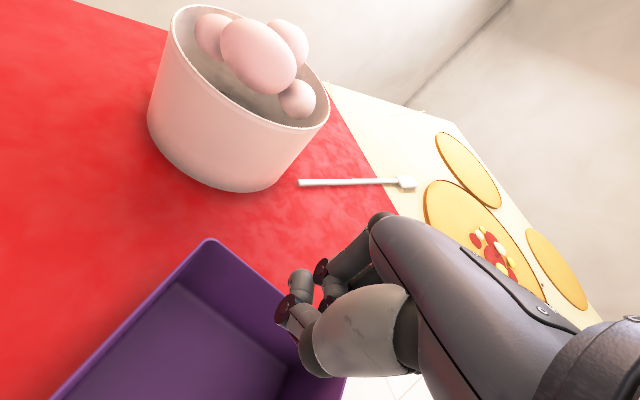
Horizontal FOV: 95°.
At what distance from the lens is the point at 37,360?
0.243 m

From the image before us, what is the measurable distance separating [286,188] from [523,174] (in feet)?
7.575

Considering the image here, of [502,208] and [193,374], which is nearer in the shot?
[193,374]

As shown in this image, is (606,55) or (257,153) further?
(606,55)

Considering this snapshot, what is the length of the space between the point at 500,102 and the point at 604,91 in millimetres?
585

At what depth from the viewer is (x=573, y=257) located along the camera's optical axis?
6.621 feet

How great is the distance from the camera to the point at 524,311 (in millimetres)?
75

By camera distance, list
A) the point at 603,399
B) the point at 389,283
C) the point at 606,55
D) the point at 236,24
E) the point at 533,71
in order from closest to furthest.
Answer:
the point at 603,399 → the point at 389,283 → the point at 236,24 → the point at 606,55 → the point at 533,71

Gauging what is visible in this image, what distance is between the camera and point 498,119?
2294 mm

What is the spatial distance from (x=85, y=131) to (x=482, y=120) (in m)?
2.635

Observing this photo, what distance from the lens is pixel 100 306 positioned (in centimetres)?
28.6

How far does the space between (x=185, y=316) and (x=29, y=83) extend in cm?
35.1

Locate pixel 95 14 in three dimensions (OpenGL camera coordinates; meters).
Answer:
(-0.379, 0.313, -0.494)

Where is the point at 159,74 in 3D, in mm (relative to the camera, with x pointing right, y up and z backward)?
(-210, 164, -383)

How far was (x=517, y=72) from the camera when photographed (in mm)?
2188

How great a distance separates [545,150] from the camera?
2095 mm

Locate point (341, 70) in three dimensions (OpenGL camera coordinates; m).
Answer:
(0.155, 0.934, -2.109)

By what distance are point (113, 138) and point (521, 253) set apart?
122.1 cm

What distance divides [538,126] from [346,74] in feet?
4.729

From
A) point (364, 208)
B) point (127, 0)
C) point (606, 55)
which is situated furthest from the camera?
point (606, 55)

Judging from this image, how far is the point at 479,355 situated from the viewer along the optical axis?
2.66 inches

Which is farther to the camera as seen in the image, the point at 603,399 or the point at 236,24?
the point at 236,24

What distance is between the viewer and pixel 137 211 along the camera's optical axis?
357mm
